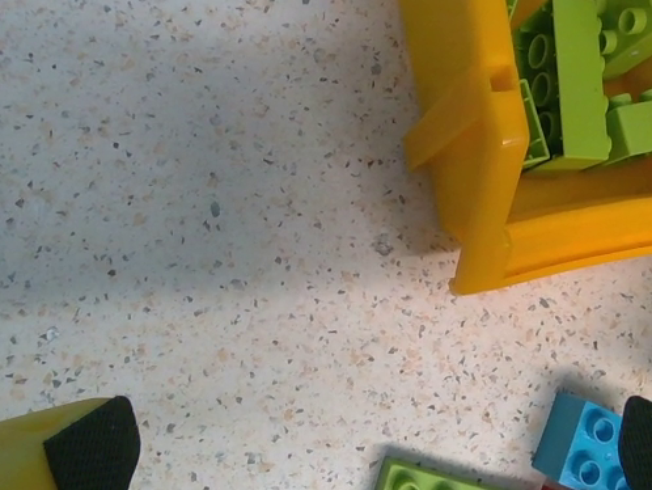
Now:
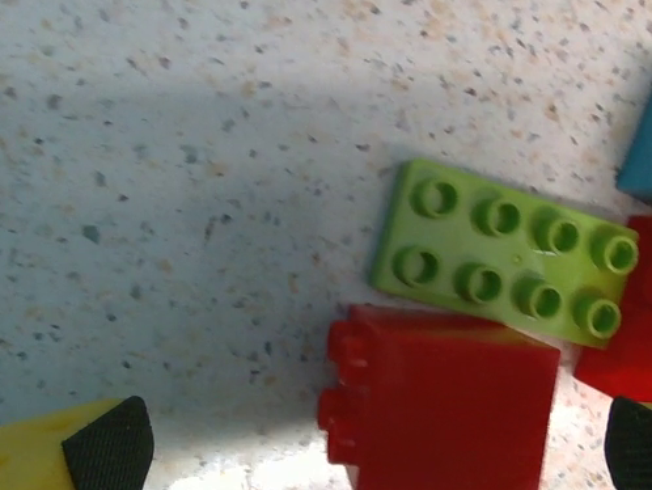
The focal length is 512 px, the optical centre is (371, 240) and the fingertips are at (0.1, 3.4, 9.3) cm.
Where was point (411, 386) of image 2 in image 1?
out of view
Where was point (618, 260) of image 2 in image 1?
out of view
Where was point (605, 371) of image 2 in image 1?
out of view
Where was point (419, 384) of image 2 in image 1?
out of view
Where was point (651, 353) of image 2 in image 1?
out of view
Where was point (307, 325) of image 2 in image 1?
out of view
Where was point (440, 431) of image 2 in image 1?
out of view
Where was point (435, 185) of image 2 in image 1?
[405, 484]
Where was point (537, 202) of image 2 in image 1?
[473, 489]
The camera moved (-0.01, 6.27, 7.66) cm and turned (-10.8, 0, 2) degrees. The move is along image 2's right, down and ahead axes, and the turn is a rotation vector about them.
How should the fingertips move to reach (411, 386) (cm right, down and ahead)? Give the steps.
Match in image 1: out of view, so can't triangulate
Depth by eye ≈ 9.3 cm
Right of the camera = (x - centre x) · depth / focal length = (411 - 371) · 9.3 / 512 = 0.7 cm
Down from the camera = (y - centre y) · depth / focal length = (386 - 240) · 9.3 / 512 = 2.7 cm
Offset = (right, down, depth) - fingertips = (0.7, 2.7, 9.3) - (0.1, 3.4, 9.3) = (0.6, -0.7, 0.0) cm
Would closing now pinch that exact spot? yes
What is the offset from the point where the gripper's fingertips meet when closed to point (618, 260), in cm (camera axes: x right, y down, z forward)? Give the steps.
Match in image 1: out of view, so can't triangulate
Depth by eye ≈ 12.6 cm
Right of the camera = (x - centre x) · depth / focal length = (618 - 371) · 12.6 / 512 = 6.1 cm
Down from the camera = (y - centre y) · depth / focal length = (260 - 240) · 12.6 / 512 = 0.5 cm
Offset = (right, down, depth) - fingertips = (6.1, 0.5, 12.6) - (0.1, 3.4, 9.3) = (6.0, -2.9, 3.3) cm
Would closing now pinch that exact spot? no
